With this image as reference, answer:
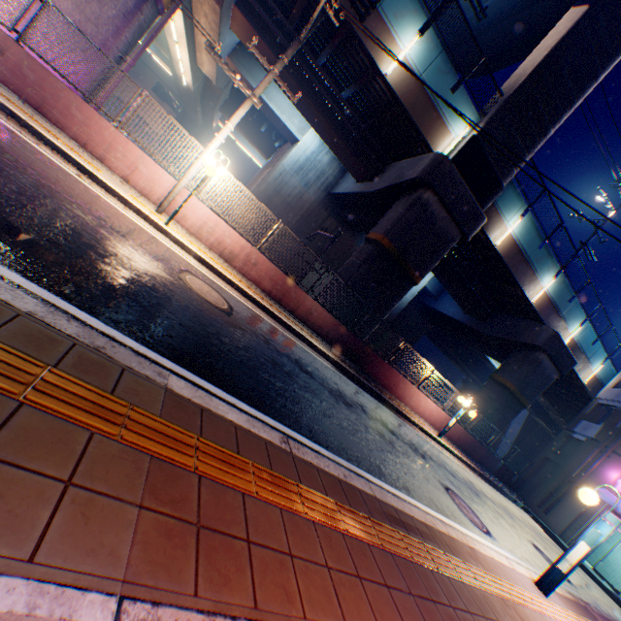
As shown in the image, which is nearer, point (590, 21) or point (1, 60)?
point (1, 60)

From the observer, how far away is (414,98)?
1274 centimetres

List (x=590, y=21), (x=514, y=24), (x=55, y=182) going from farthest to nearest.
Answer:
(x=514, y=24), (x=590, y=21), (x=55, y=182)

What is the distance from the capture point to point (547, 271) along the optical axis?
18.2 m

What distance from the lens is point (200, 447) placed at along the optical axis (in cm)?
214

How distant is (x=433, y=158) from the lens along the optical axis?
44.0 ft

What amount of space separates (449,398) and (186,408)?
648 inches

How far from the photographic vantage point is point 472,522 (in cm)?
689

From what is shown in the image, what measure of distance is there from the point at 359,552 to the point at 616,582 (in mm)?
25765

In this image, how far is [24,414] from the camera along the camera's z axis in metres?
1.47

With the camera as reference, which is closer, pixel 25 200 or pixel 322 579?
pixel 322 579

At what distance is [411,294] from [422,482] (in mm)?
21716

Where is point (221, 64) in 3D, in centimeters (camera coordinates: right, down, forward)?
(-235, -651, 822)

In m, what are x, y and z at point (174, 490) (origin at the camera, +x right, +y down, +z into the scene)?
(-0.76, 1.00, 1.72)

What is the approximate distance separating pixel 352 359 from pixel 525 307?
14489 mm

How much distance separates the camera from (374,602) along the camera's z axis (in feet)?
7.08

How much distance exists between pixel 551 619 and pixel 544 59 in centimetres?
1860

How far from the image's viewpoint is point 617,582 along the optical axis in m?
17.2

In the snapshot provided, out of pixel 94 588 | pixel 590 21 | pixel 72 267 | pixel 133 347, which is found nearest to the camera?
pixel 94 588

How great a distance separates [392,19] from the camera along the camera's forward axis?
1152cm

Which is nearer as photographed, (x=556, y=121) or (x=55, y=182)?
(x=55, y=182)

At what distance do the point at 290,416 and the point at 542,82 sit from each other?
1780 cm

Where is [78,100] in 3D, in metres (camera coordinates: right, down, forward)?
(-5.99, -5.41, 8.00)
